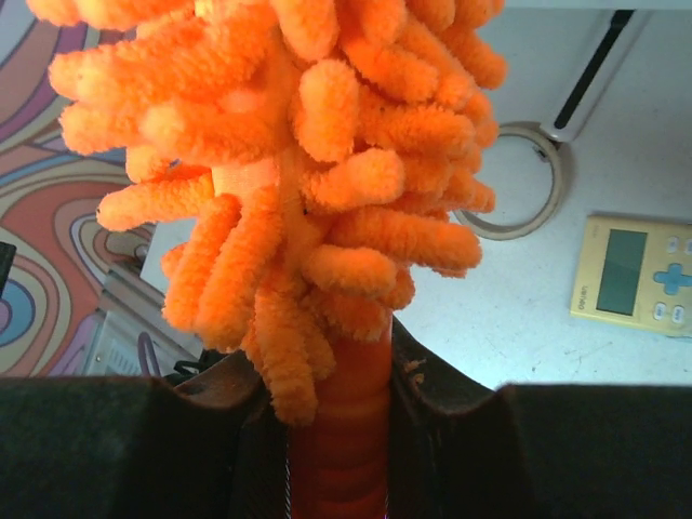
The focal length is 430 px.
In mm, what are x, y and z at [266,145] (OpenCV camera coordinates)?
(-13, -19, 69)

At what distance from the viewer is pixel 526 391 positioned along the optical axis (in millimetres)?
34

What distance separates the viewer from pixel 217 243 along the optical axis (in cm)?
7.4

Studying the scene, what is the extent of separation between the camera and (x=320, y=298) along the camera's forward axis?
0.081 metres

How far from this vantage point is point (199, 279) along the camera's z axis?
0.233 ft

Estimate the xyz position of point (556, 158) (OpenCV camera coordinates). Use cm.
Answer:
(16.6, -8.3, 33.5)

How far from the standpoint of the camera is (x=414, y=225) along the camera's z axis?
0.077 metres

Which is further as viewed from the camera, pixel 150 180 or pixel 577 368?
pixel 577 368

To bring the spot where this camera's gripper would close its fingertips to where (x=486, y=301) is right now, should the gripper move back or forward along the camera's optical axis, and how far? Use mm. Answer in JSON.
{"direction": "forward", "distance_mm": 211}

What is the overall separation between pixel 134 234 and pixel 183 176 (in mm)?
594

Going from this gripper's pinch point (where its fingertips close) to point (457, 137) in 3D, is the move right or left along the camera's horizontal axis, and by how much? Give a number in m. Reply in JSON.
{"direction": "right", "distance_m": 0.021}

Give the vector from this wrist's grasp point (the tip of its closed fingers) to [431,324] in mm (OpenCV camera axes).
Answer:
(79, 37, 231)

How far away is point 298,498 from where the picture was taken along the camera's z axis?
0.098 m

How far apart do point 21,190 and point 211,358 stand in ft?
0.934

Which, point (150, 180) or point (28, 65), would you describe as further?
point (28, 65)

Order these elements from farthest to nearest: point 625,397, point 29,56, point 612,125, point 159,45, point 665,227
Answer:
1. point 29,56
2. point 612,125
3. point 665,227
4. point 159,45
5. point 625,397

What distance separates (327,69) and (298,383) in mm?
51

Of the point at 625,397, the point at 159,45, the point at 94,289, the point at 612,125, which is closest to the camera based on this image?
the point at 625,397

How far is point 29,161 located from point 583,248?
1.841 ft

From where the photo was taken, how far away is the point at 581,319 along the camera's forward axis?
32.6cm

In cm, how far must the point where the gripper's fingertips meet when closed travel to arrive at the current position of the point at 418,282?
24.9

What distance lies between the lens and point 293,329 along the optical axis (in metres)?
0.078

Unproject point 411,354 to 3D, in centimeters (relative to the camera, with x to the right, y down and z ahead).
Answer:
(1.6, 2.1, 10.1)

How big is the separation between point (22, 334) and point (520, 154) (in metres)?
0.610

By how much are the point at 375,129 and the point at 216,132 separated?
0.088ft

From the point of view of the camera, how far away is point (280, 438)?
8.0 centimetres

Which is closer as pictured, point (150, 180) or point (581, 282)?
point (150, 180)
